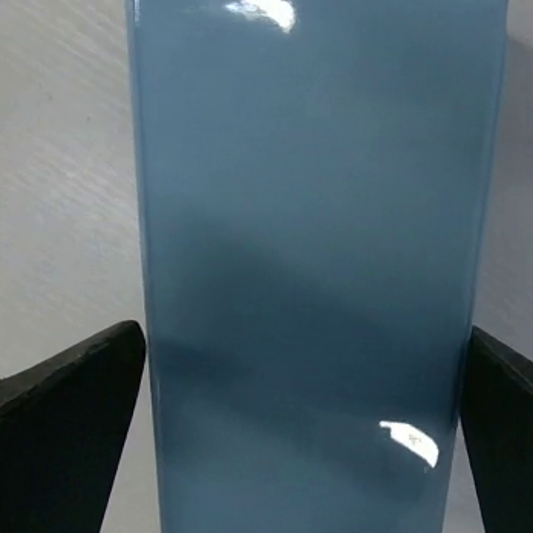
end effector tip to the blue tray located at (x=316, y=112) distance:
0.06 meters
